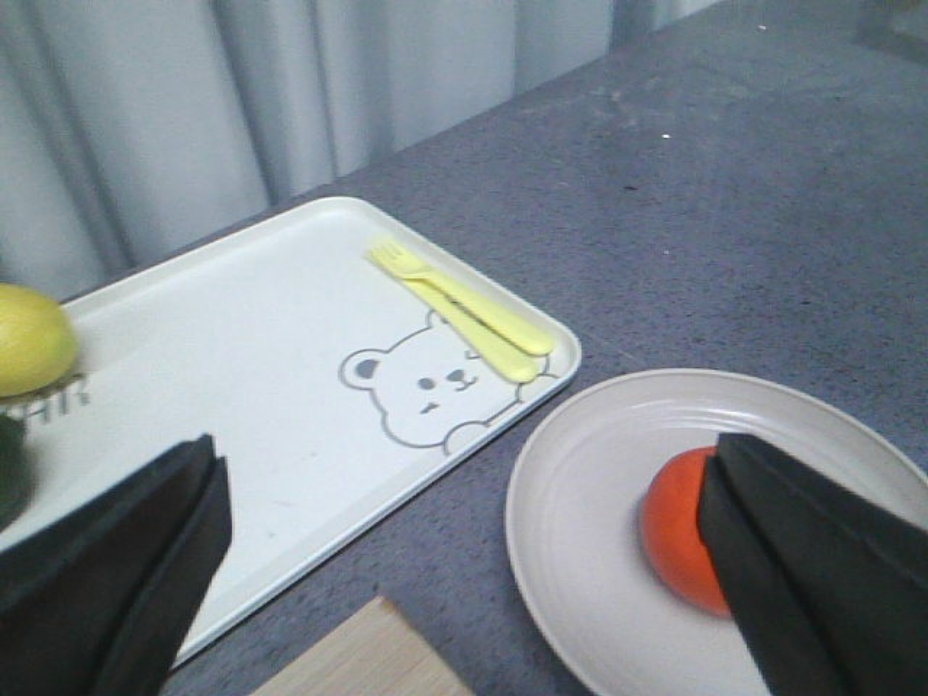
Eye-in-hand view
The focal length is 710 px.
Distance from the claw tips to the wooden cutting board at column 374, row 656 is estimated at 7.8 inches.
